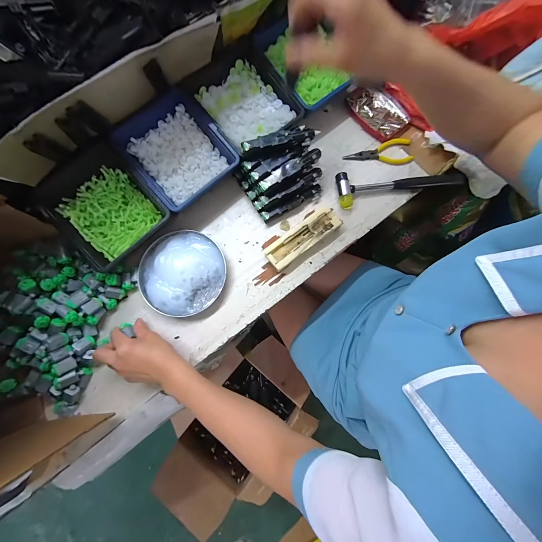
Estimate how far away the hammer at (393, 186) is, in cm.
43.2
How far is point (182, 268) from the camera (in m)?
0.386
